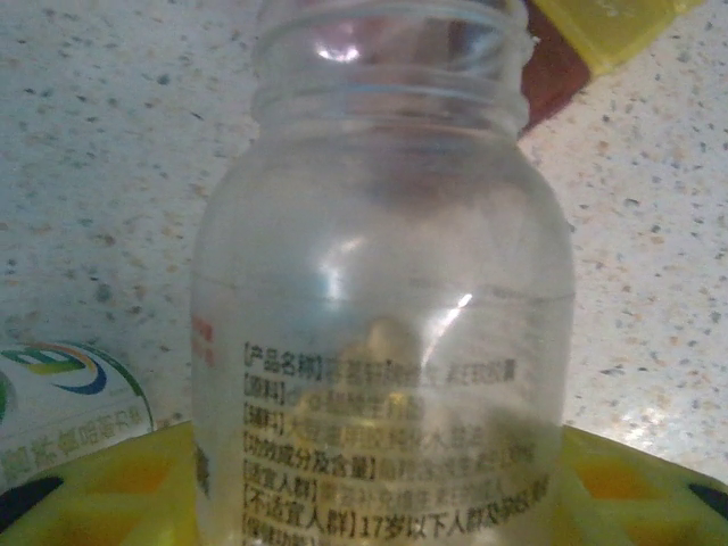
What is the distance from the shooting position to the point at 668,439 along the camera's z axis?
0.416 ft

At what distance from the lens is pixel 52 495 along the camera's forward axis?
5.9cm

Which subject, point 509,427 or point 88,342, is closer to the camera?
point 509,427

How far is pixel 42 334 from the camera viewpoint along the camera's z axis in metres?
0.12

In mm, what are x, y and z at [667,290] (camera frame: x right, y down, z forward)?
(91, 5, 132)

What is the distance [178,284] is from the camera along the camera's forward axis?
4.74 inches

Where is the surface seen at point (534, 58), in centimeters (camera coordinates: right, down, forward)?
(4.3, -5.4, 11.2)

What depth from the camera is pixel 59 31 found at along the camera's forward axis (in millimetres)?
125

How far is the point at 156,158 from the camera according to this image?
124 mm

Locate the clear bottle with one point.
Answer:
[381, 284]

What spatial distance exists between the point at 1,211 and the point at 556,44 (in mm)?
153

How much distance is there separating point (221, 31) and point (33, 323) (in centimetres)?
9.7

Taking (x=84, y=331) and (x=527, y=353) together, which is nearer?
(x=527, y=353)

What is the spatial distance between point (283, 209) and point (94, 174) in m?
0.10

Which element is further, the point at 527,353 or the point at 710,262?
the point at 710,262

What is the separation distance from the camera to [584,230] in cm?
13.2

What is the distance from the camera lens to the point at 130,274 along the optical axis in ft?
0.39
